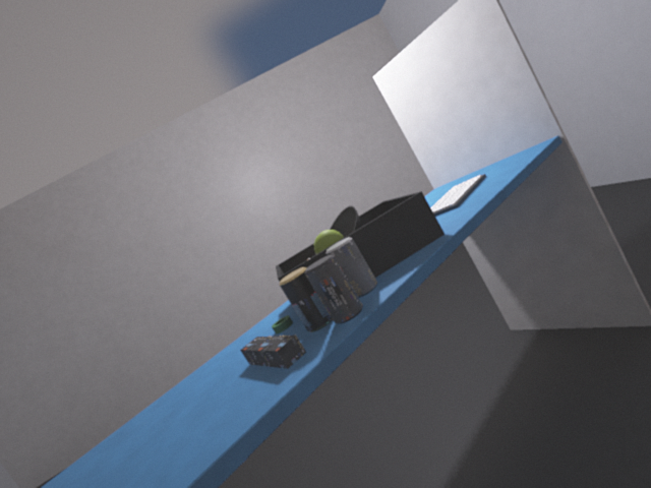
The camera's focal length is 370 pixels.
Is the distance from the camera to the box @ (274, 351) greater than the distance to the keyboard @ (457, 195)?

No.

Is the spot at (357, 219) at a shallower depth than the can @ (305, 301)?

No.

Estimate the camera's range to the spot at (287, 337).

About 693 mm.

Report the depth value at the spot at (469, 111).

About 1469 mm.

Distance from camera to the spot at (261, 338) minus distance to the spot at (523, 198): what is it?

About -702 mm.

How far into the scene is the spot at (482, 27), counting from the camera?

About 1302 mm.

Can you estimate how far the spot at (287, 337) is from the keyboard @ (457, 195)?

About 768 mm.

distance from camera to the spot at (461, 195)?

About 1158 mm.

